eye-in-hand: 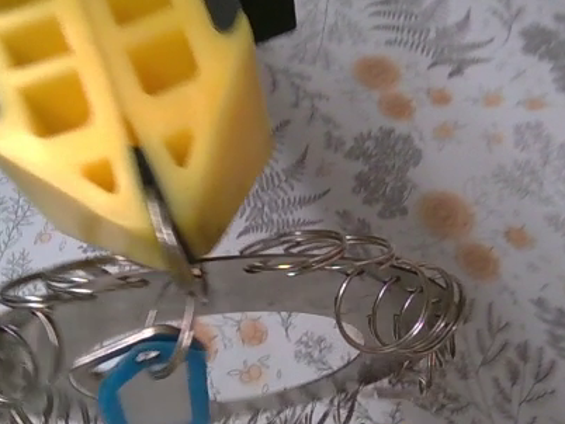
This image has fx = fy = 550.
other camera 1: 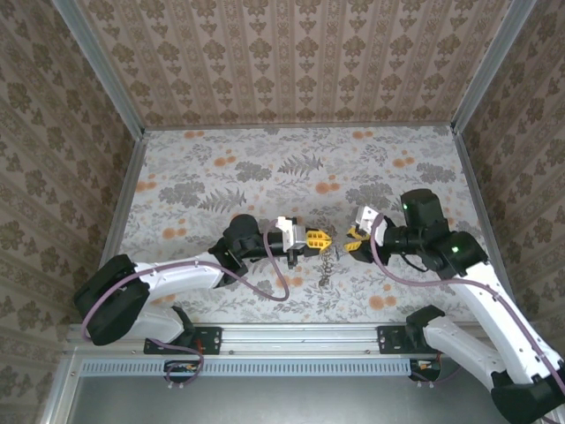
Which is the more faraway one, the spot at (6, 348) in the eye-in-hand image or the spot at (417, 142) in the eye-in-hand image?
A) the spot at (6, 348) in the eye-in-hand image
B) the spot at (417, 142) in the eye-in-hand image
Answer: B
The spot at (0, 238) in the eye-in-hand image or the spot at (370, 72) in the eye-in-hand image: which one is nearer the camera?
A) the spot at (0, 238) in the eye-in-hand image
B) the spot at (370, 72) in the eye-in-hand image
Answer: A
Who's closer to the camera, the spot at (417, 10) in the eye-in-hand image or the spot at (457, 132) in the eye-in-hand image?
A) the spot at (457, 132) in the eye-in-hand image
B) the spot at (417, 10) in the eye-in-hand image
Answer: A
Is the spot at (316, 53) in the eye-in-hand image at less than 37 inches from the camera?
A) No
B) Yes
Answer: B
